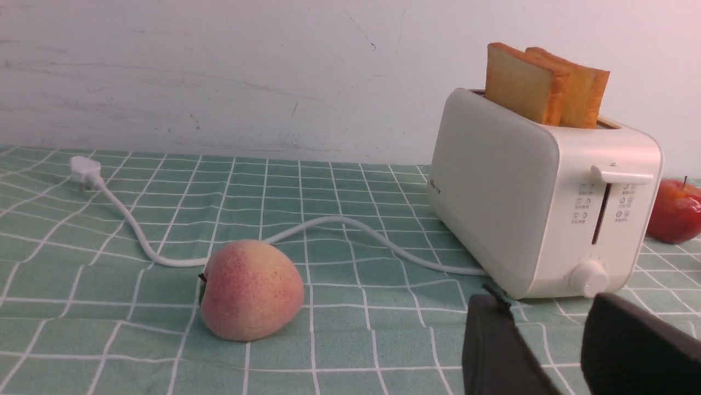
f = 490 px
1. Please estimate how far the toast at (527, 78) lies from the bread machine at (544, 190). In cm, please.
11.7 cm.
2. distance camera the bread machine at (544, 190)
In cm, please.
40.2 cm.
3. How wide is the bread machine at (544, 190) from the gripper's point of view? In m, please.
0.153 m.
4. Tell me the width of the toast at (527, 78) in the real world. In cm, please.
5.3 cm.
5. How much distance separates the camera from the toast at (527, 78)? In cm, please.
45.6 cm.
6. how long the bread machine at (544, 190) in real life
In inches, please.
9.0 in.
